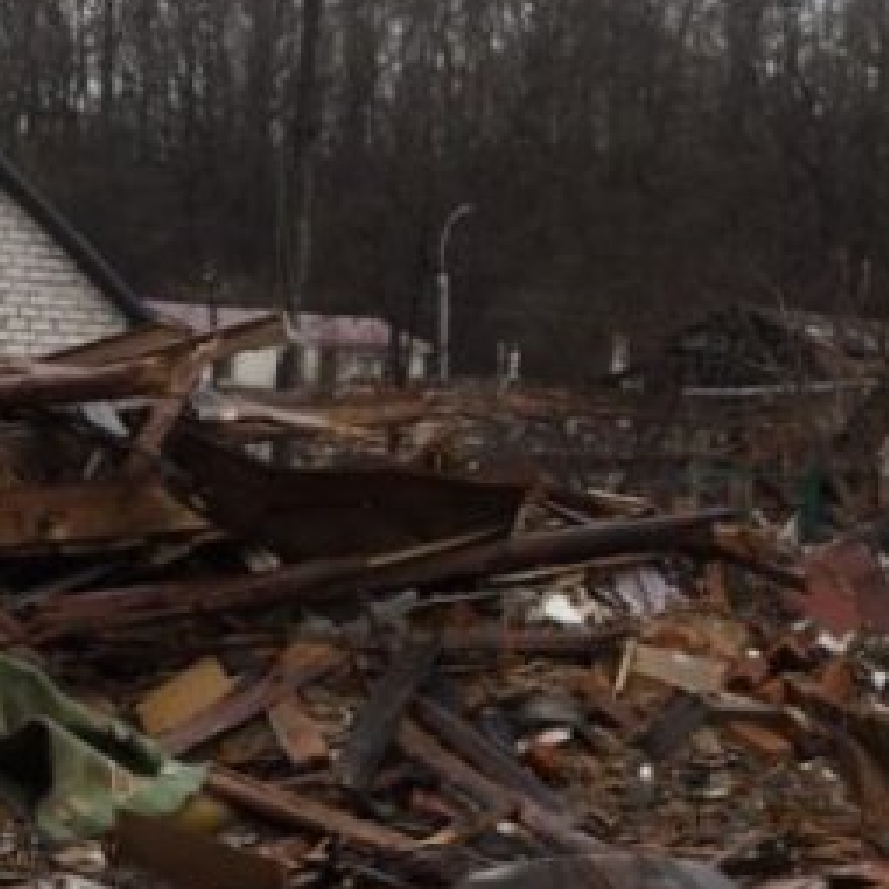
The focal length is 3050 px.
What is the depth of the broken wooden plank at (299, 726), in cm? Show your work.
Edge pixels: (279, 699), (321, 766)
Actual size ≈ 31.7 cm
Apparent size = √((321 − 279)² + (766 − 699)²) = 79 px
Distance from the camera = focal length × actual size / apparent size = 3050 × 31.7 / 79 = 1223.9 cm
